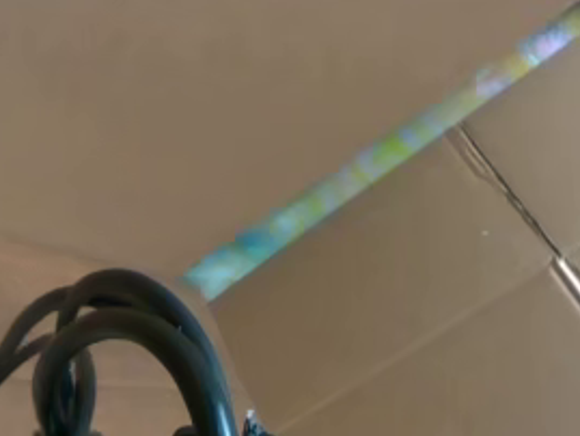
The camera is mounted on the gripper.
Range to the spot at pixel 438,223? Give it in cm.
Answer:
~90 cm
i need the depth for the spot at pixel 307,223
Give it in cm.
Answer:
~98 cm
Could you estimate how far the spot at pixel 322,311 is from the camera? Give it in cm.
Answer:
~94 cm
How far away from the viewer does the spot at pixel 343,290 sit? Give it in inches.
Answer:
~37 in
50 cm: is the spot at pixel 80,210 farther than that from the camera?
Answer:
yes
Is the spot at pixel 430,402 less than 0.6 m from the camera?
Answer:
no
